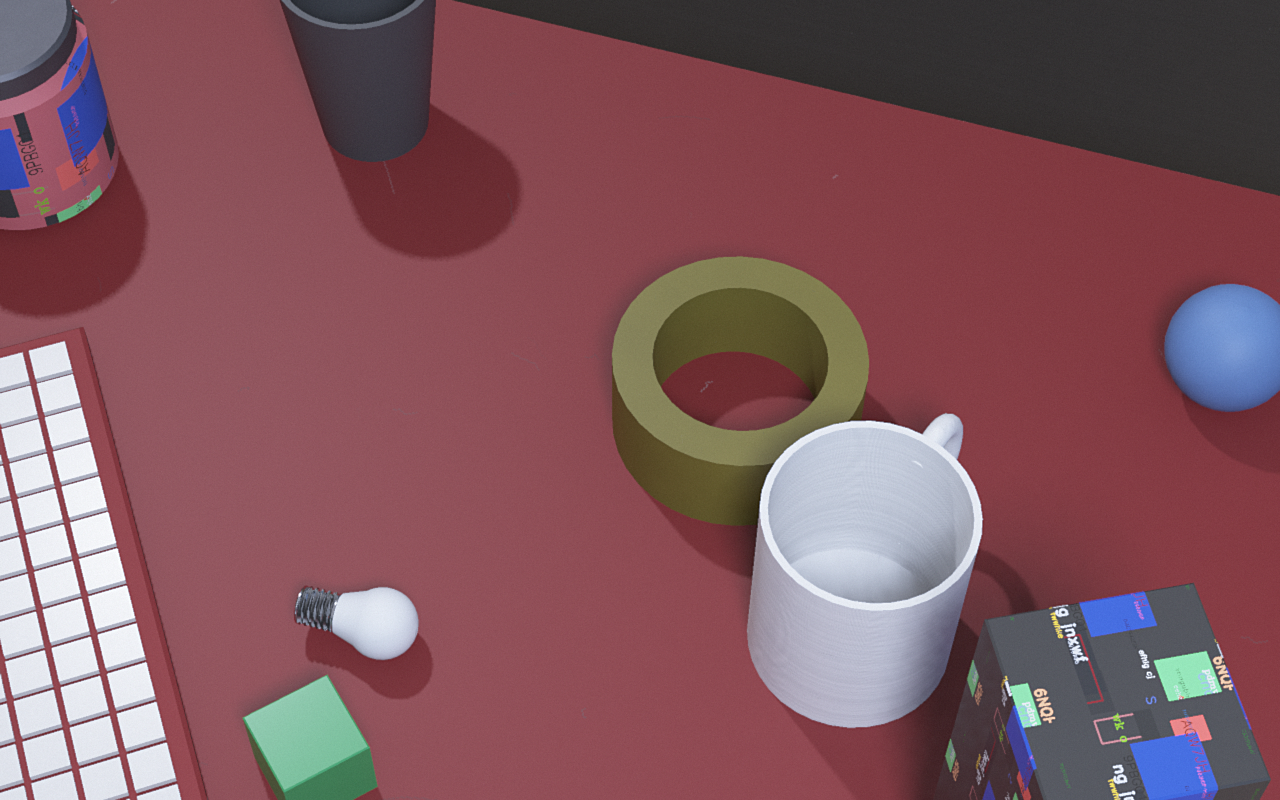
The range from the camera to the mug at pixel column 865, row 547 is 95.4 cm.
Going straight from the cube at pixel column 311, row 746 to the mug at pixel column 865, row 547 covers 25.1 cm.
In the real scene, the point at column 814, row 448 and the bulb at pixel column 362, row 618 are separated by 19.7 cm, point to point.
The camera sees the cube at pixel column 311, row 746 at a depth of 86.6 cm.
